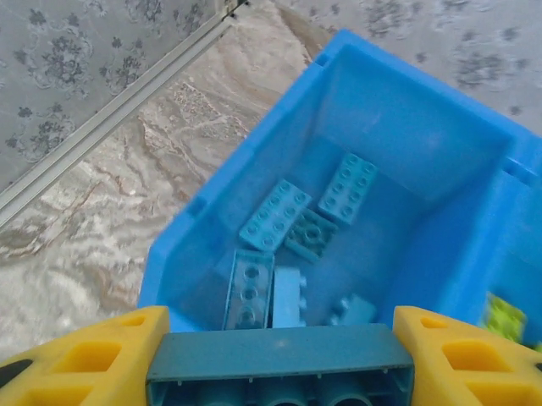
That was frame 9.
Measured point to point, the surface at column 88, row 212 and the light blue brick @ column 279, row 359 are 27.5 cm apart.
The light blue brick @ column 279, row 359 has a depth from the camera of 6.9 cm.
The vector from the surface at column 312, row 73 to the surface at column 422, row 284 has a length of 15.7 cm.
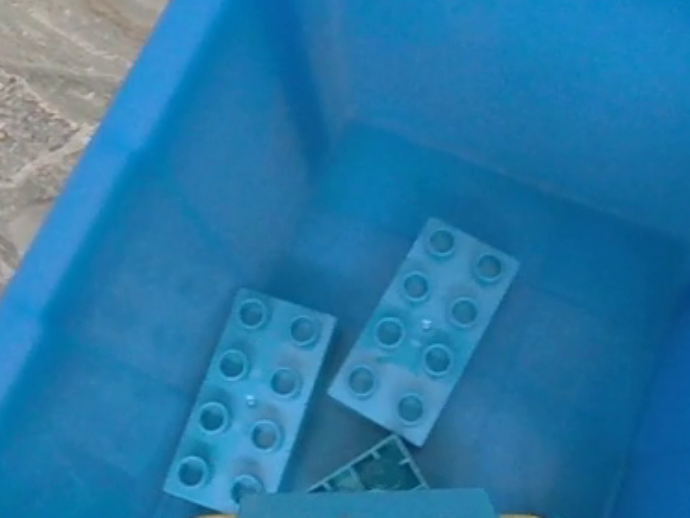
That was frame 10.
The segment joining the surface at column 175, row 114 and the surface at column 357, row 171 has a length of 11.1 cm.
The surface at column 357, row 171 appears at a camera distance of 25.2 cm.
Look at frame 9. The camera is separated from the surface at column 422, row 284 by 21.1 cm.
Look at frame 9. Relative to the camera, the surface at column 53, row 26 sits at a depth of 28.5 cm.
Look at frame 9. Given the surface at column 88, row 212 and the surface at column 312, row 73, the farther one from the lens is the surface at column 88, row 212.
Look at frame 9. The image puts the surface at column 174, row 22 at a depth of 40.3 cm.
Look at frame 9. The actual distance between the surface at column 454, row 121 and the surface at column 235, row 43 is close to 25.7 cm.
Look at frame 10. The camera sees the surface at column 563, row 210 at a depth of 24.3 cm.
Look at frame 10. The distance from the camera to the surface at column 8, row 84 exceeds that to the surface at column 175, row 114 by 13.1 cm.
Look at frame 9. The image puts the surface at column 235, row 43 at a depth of 37.8 cm.
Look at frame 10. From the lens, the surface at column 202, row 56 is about 14.9 cm away.
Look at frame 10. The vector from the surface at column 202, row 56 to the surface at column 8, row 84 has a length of 16.5 cm.
